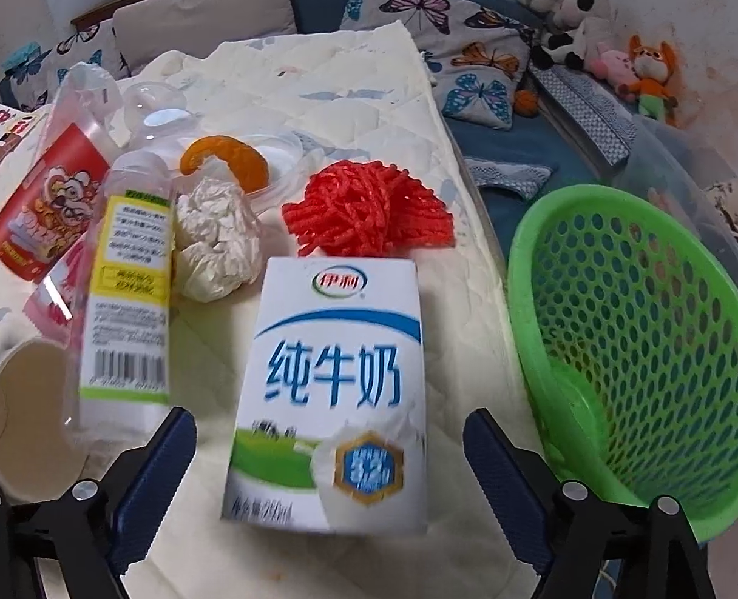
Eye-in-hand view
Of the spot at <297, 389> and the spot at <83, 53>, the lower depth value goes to the spot at <297, 389>.
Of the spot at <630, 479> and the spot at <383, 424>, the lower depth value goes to the spot at <383, 424>.
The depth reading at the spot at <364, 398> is 12.0 centimeters.
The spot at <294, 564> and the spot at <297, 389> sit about 7.5 centimeters from each other.
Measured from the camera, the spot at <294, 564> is 11.9 centimeters away.
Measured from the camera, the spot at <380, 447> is 11.0 centimeters away.
